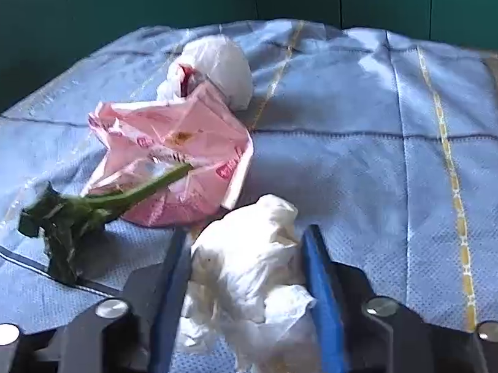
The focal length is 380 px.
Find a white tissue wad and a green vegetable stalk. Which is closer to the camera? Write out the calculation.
White tissue wad: at (215, 60), depth ≈ 29.7 cm
Green vegetable stalk: at (68, 218), depth ≈ 20.1 cm
Comparison: 20.1 < 29.7
Closer to the camera: green vegetable stalk
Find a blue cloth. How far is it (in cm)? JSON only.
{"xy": [354, 144], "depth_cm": 27.2}
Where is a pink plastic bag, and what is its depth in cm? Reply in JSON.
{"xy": [147, 135], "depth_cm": 24.7}
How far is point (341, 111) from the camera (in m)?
0.313
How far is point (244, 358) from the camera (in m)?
0.102
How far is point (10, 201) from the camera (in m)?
0.260
